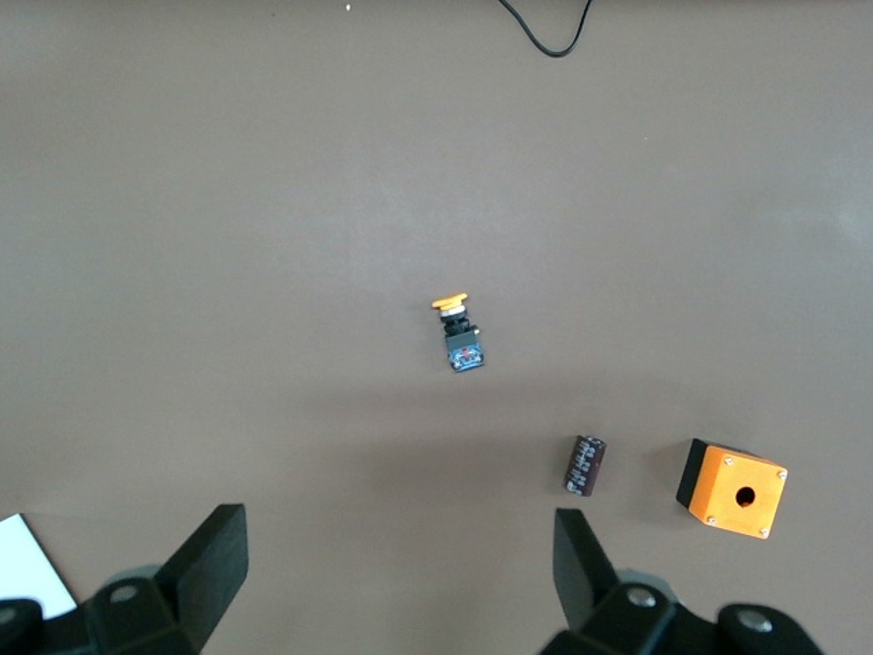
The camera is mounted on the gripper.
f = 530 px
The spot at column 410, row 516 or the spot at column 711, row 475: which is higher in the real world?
The spot at column 711, row 475.
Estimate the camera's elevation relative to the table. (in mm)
584 mm.
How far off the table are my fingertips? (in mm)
425 mm.
